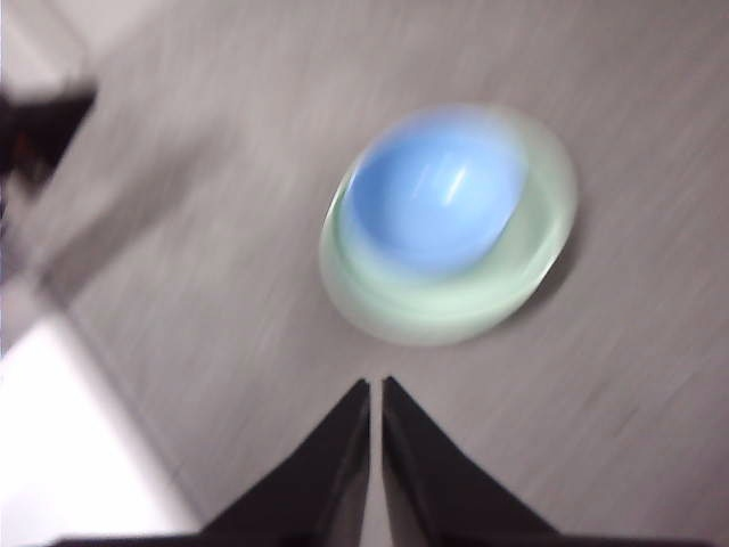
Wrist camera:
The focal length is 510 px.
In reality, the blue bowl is 5.3 inches wide.
